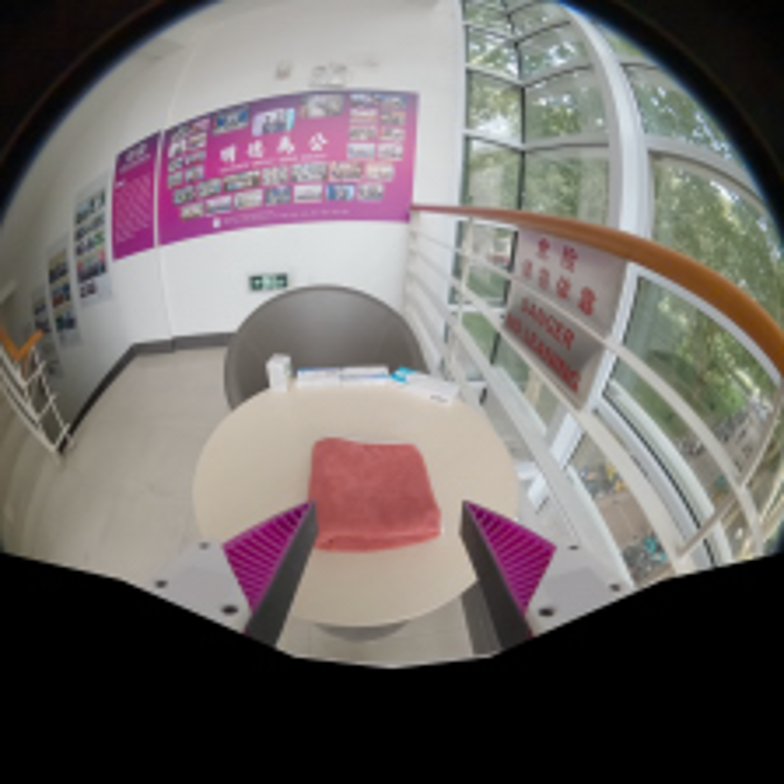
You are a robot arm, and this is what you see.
With the gripper opened to 0.3 m, will the pink towel at pixel (376, 488) fit between the fingers?
A) No
B) Yes
B
Estimate depth: the orange handrail at pixel (617, 243).
A) 0.156 m
B) 0.339 m
C) 0.735 m
B
distance camera the round white table at pixel (264, 474)
A) 0.164 m
B) 0.282 m
C) 0.095 m
D) 0.485 m
D
